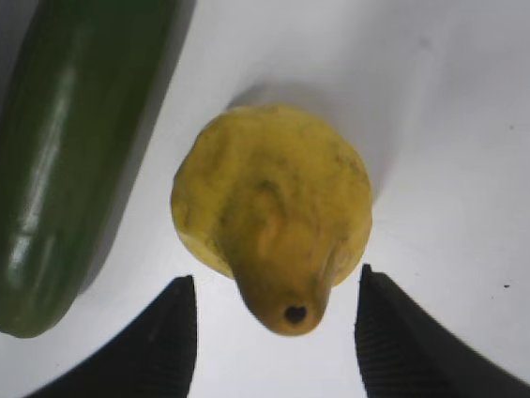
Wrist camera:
Q: How far off is the cucumber seen at (92, 53) from the hand's fingertips?
a: 0.112 m b: 0.228 m c: 0.159 m d: 0.078 m
A: a
